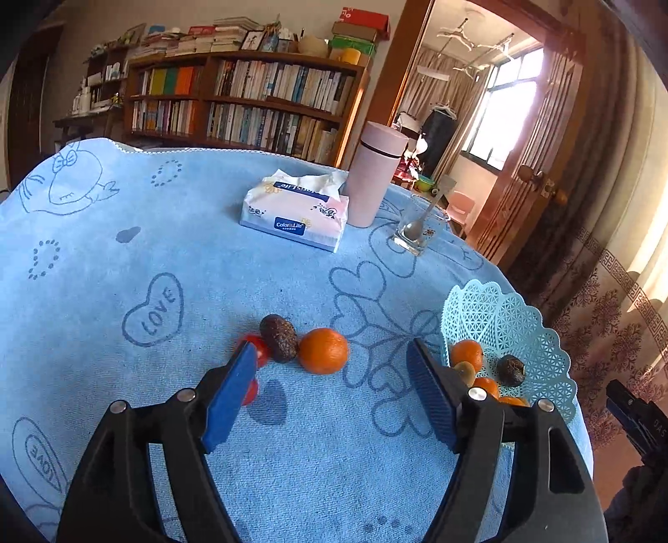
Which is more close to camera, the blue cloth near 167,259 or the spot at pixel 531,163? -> The blue cloth near 167,259.
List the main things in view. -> Fruit, basket, tissues, pink bottle, glass, bookcase, gripper
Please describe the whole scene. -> A table covered with a patterned blue cloth holds some fruit, a pack of tissues, a pink bottle, a glass and a light blue basket. Two dark gripper fingers with blue pads reach in from the bottom. Behind the table are a wooden bookcase full of books and an open door leading to a bright area with a window.
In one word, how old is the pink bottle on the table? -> I can't tell the bottle's age from a photo.
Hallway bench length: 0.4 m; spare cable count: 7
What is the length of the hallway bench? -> 0.4 m
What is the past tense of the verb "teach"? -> The past tense of "teach" is "taught".
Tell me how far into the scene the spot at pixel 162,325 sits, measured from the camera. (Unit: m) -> 0.179m.
